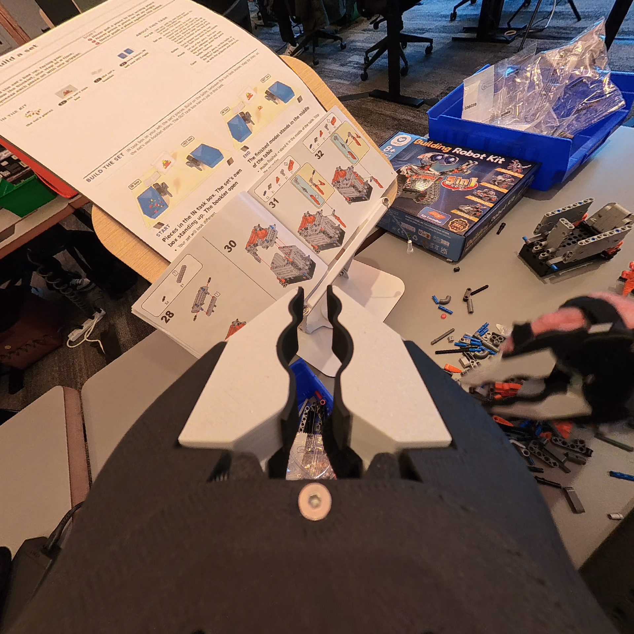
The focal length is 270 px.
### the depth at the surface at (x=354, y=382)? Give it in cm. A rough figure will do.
8 cm.

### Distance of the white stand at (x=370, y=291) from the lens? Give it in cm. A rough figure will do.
50 cm.

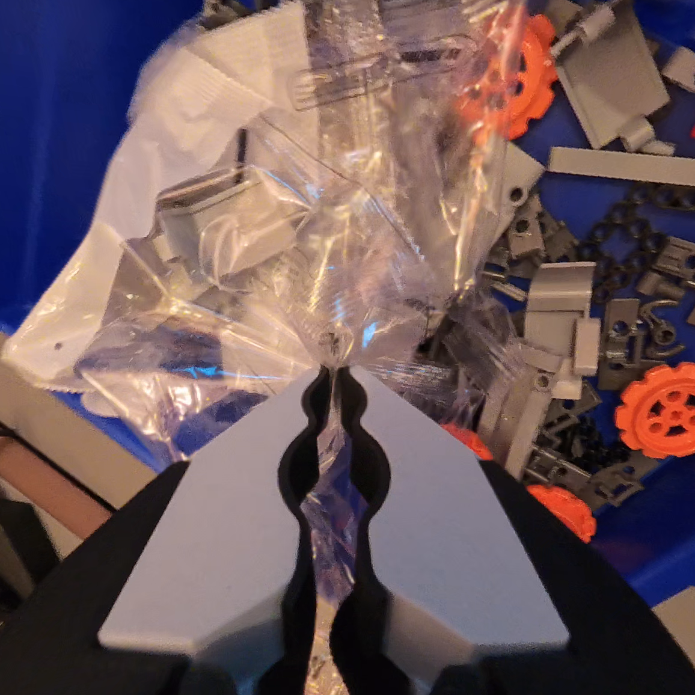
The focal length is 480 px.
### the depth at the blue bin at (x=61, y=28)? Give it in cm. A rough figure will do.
17 cm.

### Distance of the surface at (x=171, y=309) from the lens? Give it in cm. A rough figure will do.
16 cm.

